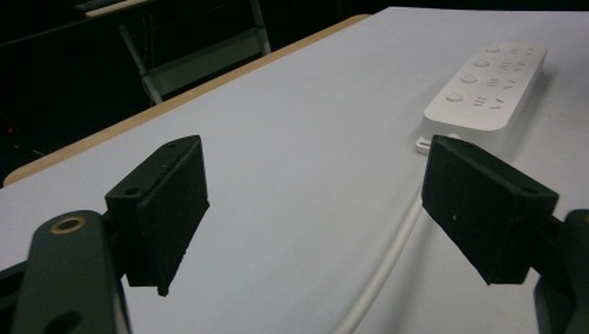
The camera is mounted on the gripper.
I'm wondering how far pixel [543, 95] is from pixel [434, 100]. Give it in millimeters. Just the number.

135

How far apart are pixel [525, 263] and pixel [478, 141] in real space, point to point? Give it in millimeters. Just the number.

211

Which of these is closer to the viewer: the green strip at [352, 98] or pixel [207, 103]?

not in this picture

